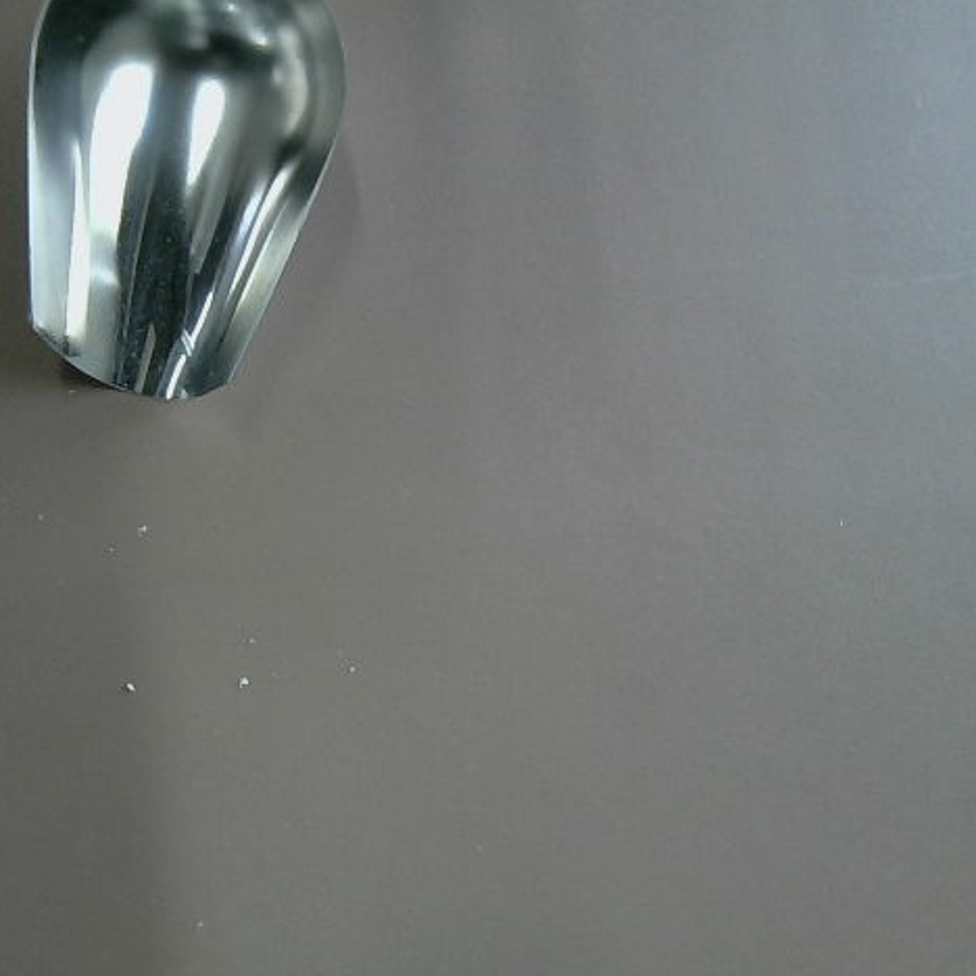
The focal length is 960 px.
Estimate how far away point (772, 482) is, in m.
0.348
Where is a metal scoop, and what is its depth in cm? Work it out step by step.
Location: (186, 90)
Edge pixels: (30, 186), (315, 186)
Apparent size = 315 - 30 = 285 px
True size ≈ 9.0 cm
Depth = focal length × true size / apparent size = 960 × 9.0 / 285 = 30.3 cm
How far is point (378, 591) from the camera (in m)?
0.341
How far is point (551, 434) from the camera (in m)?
0.343
